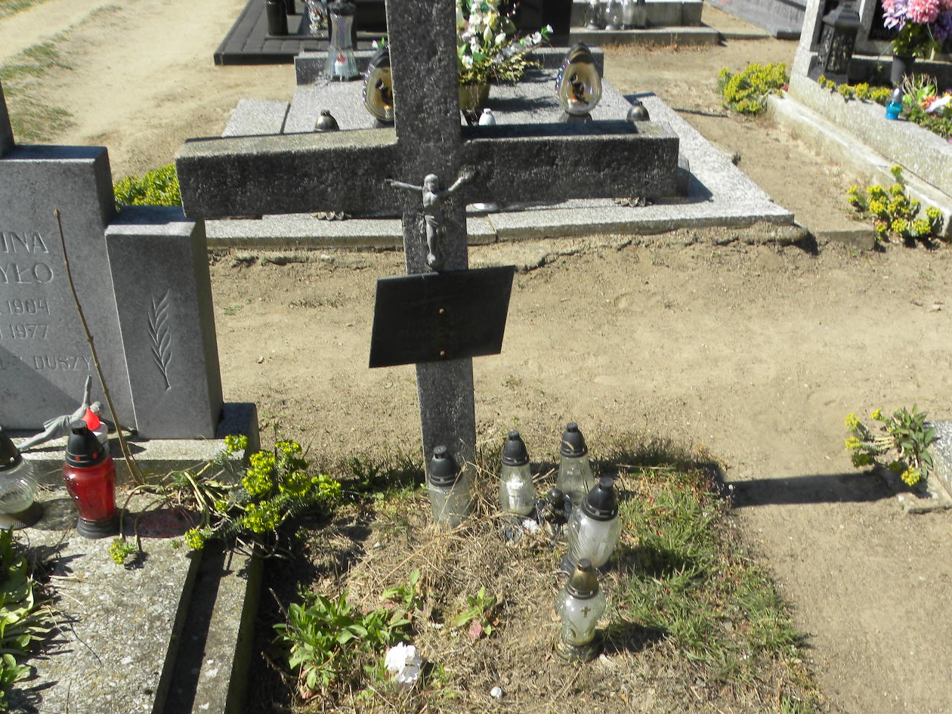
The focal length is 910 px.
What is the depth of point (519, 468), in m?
2.153
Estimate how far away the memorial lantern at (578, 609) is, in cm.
190.3
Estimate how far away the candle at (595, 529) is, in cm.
214.5
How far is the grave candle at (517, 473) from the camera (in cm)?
220.0
